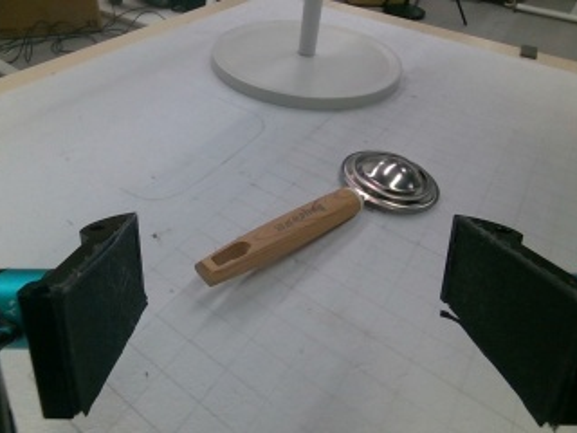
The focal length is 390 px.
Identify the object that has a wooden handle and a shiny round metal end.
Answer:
It is a kitchen utensil that looks like a scoop or an egg separator.
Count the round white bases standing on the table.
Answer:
One
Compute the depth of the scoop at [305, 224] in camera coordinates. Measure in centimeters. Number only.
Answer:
23.3
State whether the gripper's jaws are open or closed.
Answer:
Open
